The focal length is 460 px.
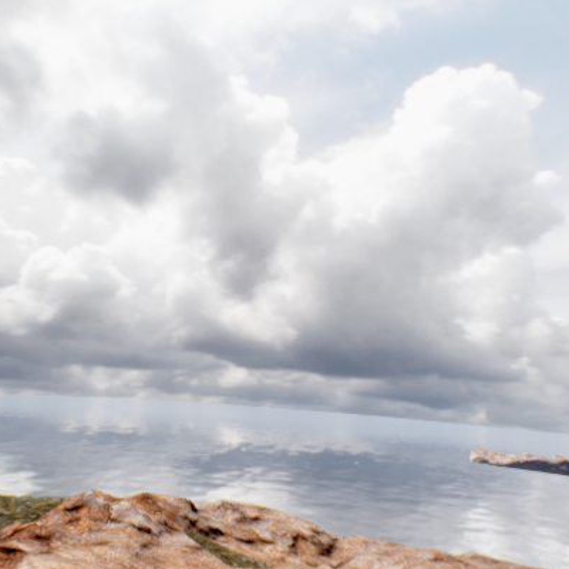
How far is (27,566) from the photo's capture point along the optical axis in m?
16.5

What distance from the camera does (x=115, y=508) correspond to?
26.0m

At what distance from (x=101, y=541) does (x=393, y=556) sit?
27954 millimetres

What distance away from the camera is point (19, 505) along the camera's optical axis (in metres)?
28.0

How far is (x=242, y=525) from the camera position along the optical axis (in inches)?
1499

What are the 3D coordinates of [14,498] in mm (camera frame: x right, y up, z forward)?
(-18888, -15306, 28705)

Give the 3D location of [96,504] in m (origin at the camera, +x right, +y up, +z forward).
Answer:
(-11.93, -14.09, 26.48)

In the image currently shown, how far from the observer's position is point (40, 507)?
2831cm

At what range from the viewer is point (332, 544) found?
4185 cm

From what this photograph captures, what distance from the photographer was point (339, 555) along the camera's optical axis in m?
40.4

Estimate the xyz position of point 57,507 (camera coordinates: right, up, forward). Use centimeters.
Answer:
(-1468, -1465, 2682)

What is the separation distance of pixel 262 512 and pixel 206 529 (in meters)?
10.6

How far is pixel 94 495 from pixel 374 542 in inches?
1285

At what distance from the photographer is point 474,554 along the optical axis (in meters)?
47.9

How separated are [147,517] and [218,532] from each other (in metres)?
9.29

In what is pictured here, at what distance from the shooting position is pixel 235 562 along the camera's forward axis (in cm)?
3096

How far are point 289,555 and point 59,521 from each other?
766 inches
